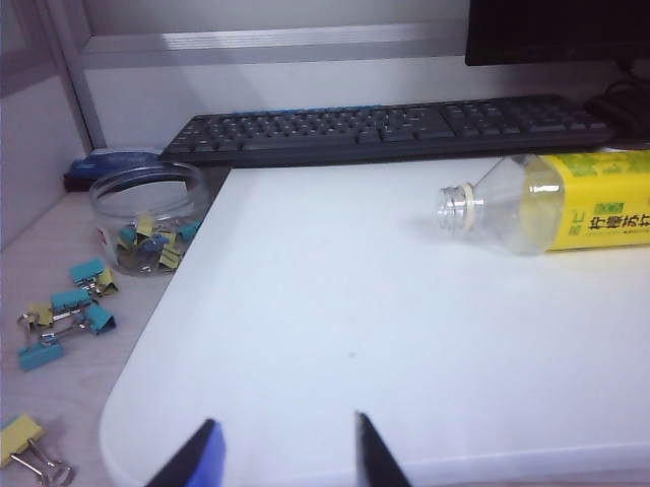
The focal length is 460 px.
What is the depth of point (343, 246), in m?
0.336
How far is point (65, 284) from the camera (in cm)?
38.5
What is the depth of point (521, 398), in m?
0.219
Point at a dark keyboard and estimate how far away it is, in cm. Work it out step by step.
Location: (522, 124)
Endpoints: (169, 145), (600, 120)
Size in pixels = sqrt((600 - 169)**2 + (145 - 120)**2) = 432 px
True size ~ 43.3 cm
Depth = focal length * true size / size in pixels = 460 * 43.3 / 432 = 46.1 cm
